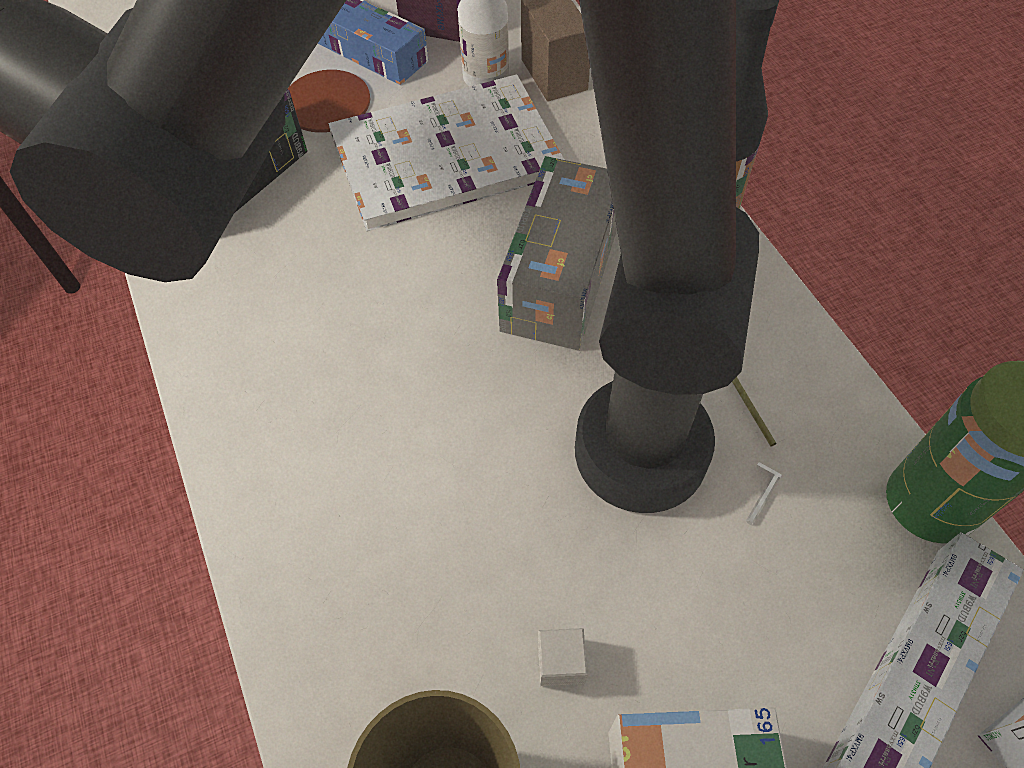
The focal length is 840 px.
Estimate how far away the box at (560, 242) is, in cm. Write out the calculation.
True size ≈ 14.9 cm
Edge pixels: (531, 338), (585, 164)
Apparent size = √((585 - 531)² + (338 - 164)²) = 182 px
Distance = focal length × true size / apparent size = 840 × 14.9 / 182 = 68.8 cm
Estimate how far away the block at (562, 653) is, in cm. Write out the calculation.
True size ≈ 3.3 cm
Edge pixels: (561, 629), (564, 684)
Apparent size = √((564 - 561)² + (684 - 629)²) = 55 px
Distance = focal length × true size / apparent size = 840 × 3.3 / 55 = 50.4 cm
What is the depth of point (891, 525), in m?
0.598
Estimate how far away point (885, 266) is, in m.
1.516
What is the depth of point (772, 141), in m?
1.683
